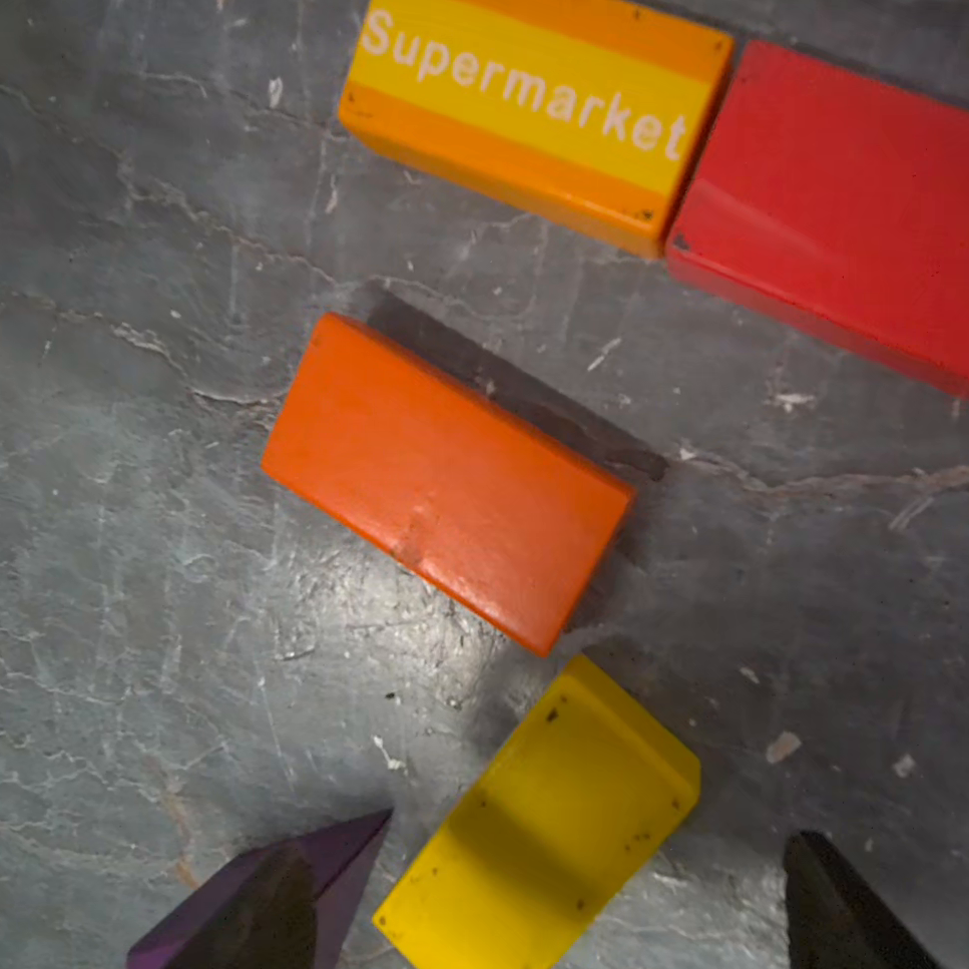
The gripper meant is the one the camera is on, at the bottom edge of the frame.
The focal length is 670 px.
Prompt: How far should I advance the hand so its fingertips are level with the plain orange block @ (445, 481)? (in cm)
Response: Approximately 3.8 cm

Prompt: Is it a move to the right to line the TCP up with the plain orange block @ (445, 481)? (Y/N)
Response: N

